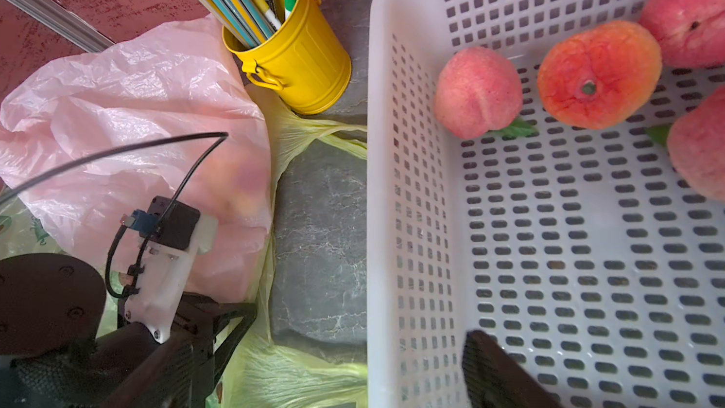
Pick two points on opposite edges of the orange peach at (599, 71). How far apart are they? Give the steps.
Actual size ≈ 5.9 cm
Opposite edges: (584, 32), (619, 122)
Size in the image = sqrt((619 - 584)^2 + (122 - 32)^2) = 97 px
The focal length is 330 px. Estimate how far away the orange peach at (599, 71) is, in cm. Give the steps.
Depth = focal length * actual size / size in the image = 330 * 5.9 / 97 = 20.1 cm
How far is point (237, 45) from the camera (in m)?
0.334
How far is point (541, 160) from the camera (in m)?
0.254
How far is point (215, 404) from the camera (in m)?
0.302
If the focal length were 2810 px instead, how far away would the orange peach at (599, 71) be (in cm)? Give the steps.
Depth = focal length * actual size / size in the image = 2810 * 5.9 / 97 = 170.9 cm
